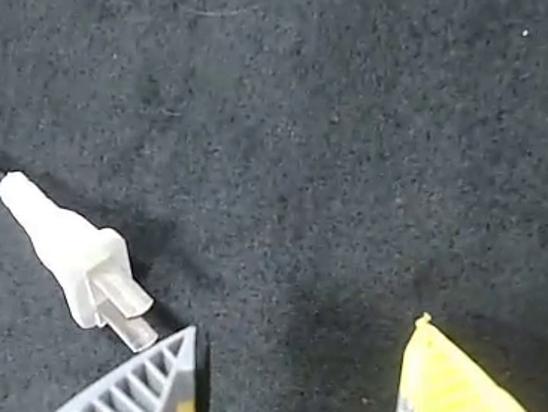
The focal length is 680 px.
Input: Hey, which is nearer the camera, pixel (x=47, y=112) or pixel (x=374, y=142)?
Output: pixel (x=374, y=142)
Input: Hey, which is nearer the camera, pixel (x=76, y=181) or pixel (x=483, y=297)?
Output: pixel (x=483, y=297)
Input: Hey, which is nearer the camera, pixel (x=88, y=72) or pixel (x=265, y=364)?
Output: pixel (x=265, y=364)
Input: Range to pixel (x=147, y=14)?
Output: about 160 millimetres
